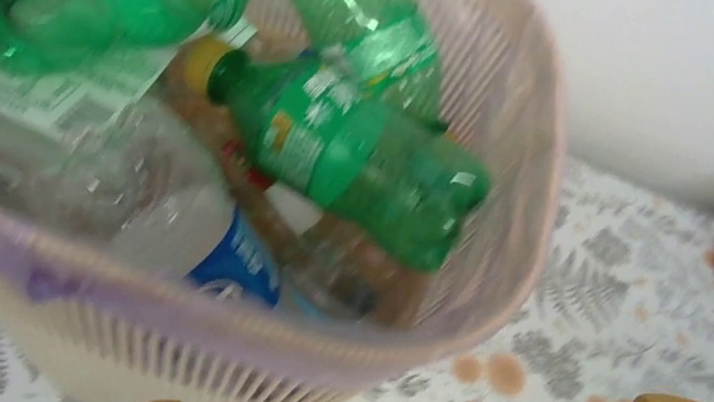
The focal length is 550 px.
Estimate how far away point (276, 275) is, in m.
0.229
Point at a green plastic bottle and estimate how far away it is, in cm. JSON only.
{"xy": [339, 146], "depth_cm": 24.5}
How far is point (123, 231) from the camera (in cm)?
17.1
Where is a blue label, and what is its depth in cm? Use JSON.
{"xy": [240, 269], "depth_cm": 20.5}
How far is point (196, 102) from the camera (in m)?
0.287
